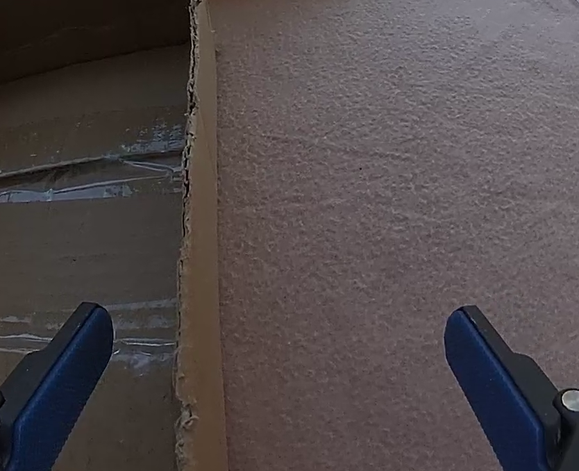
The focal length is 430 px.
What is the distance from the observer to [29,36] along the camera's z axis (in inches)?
7.77

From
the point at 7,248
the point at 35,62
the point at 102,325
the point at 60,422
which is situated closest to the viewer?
the point at 60,422

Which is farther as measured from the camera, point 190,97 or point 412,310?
point 412,310

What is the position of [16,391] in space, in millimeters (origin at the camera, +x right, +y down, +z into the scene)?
(-55, 34, 72)

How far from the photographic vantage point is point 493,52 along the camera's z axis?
8.30 inches

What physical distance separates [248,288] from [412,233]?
2.67 inches

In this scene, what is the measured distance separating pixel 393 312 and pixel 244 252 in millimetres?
61

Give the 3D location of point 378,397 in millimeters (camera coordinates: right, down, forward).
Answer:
(31, 58, 144)

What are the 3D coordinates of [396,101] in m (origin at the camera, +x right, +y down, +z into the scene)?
(0.052, -0.064, 0.198)

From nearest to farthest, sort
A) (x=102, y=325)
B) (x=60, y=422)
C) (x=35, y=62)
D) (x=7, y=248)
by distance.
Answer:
(x=60, y=422), (x=102, y=325), (x=7, y=248), (x=35, y=62)

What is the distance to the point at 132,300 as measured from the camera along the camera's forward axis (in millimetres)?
158

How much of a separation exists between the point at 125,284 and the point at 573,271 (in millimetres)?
185

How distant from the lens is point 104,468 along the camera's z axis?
131 mm

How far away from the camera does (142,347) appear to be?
0.151 meters

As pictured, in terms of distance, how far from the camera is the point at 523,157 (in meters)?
0.182

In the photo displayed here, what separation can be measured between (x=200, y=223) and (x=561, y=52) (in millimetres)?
237

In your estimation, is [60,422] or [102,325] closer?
[60,422]

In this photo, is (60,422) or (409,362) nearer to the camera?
(60,422)

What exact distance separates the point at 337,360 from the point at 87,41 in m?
0.208

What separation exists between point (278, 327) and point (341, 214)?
0.171ft

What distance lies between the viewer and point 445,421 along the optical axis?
13.8 centimetres

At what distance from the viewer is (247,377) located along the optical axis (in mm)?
148

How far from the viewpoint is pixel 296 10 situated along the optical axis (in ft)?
0.757
